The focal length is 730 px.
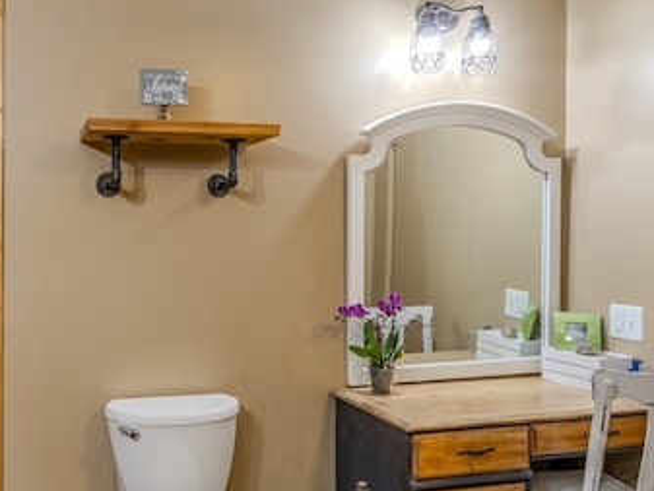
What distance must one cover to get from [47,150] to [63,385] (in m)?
0.78

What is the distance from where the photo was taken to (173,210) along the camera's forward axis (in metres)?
2.51

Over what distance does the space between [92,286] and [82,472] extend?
0.63 metres

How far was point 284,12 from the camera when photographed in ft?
8.71

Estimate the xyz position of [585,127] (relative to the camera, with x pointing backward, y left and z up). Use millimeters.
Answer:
(-3018, -1003, 461)

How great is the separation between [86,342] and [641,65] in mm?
2172

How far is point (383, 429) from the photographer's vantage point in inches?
93.2

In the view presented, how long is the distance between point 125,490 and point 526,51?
225cm

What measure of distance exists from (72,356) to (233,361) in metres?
0.56

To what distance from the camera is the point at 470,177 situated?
115 inches

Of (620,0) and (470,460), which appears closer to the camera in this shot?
(470,460)

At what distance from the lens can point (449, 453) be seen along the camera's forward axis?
223 cm

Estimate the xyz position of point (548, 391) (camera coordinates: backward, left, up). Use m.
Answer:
(-2.72, -0.79, -0.53)

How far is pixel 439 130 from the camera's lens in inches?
113

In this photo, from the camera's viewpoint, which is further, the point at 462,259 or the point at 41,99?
the point at 462,259

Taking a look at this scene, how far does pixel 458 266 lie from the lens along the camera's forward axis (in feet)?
9.58

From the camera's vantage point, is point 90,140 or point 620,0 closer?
point 90,140

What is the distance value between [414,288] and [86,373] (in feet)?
4.09

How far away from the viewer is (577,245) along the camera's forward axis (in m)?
3.05

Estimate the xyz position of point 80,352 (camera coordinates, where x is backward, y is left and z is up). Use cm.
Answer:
(-238, 83, -36)
